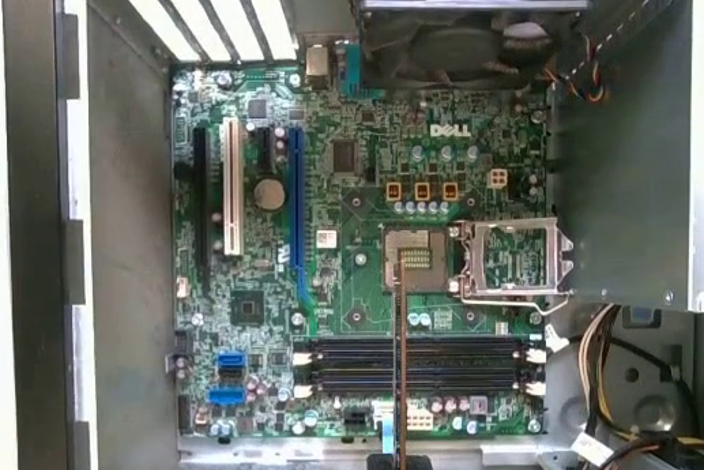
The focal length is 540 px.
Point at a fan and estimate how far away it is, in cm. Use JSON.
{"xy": [452, 30], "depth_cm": 23.3}
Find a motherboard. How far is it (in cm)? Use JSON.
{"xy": [313, 184], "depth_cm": 35.2}
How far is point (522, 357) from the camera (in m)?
0.35
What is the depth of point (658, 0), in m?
0.23
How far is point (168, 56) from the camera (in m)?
0.34
